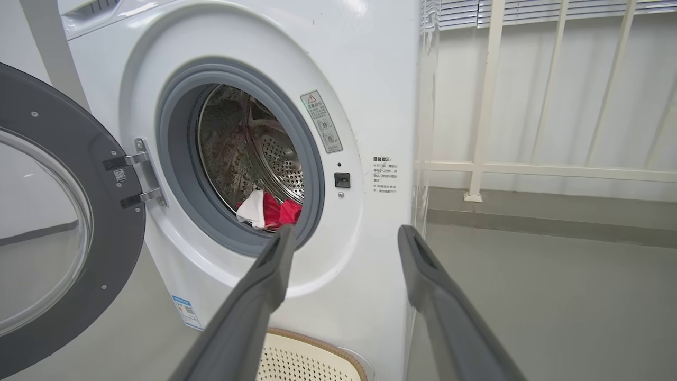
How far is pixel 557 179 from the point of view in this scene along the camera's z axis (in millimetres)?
1189

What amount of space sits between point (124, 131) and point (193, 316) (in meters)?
0.48

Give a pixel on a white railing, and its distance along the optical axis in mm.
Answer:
(529, 169), 1137 mm

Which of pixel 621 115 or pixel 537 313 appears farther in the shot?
pixel 621 115

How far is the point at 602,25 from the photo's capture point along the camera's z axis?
0.89 meters

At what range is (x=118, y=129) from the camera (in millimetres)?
485

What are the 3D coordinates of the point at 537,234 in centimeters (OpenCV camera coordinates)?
(84.0, 10.0, 106.2)

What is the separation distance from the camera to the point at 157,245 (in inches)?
23.80

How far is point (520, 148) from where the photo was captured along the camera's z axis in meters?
1.17

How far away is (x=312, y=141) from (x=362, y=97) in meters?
0.10

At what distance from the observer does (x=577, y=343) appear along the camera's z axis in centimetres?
61.4

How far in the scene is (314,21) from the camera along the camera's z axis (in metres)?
0.29

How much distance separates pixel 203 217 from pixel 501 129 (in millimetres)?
1273

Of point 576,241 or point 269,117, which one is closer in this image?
point 269,117

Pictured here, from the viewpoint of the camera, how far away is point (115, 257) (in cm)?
48.0

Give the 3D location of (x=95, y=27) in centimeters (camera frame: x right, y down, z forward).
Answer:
(-40.1, -30.4, 40.8)

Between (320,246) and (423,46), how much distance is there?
31.9 centimetres

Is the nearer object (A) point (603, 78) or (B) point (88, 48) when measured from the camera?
(B) point (88, 48)
